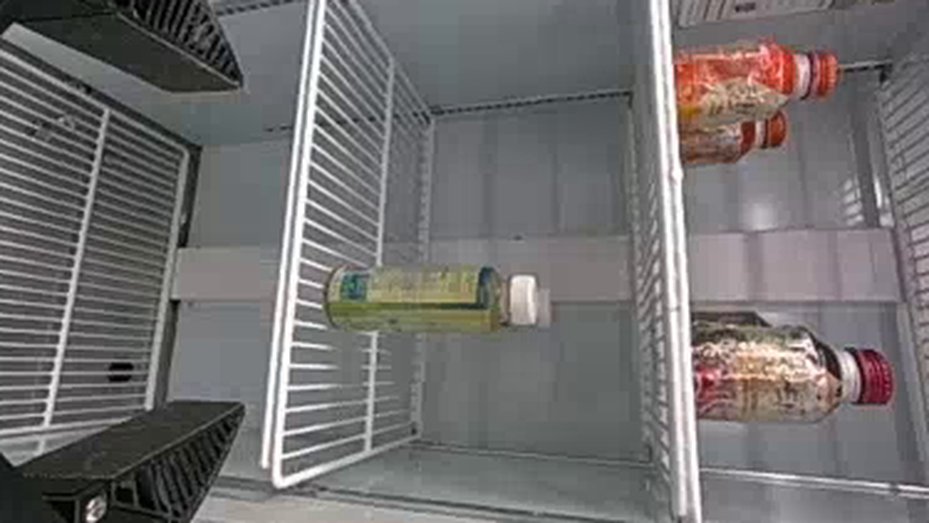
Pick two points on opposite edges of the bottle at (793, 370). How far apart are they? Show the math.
True span ≈ 6.4 cm
Edges: (791, 422), (795, 328)
Span in pixels = √((795 - 791)² + (422 - 328)²) = 94 px
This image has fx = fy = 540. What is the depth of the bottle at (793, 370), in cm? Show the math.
Depth = focal length × true span / span in pixels = 540 × 6.4 / 94 = 36.8 cm
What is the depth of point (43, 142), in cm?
71.2
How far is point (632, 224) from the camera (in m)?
0.682
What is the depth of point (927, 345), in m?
0.571
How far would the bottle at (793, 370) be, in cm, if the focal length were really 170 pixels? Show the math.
Depth = focal length × true span / span in pixels = 170 × 6.4 / 94 = 11.6 cm
